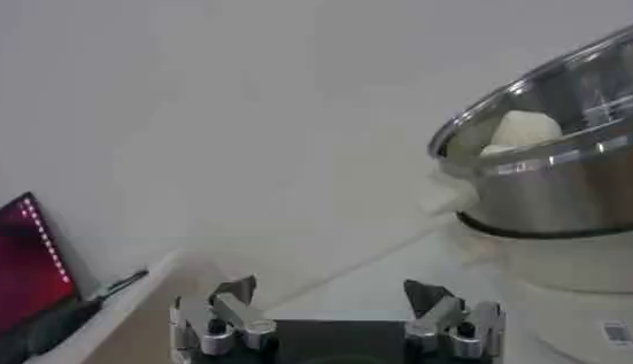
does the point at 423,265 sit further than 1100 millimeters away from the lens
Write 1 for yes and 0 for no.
0
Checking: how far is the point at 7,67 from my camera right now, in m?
0.767 meters
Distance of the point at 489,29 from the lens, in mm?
638 millimeters
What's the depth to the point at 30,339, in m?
0.545 meters
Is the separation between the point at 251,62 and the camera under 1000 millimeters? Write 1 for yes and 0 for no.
1
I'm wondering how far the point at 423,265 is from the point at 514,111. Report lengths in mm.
304 millimeters
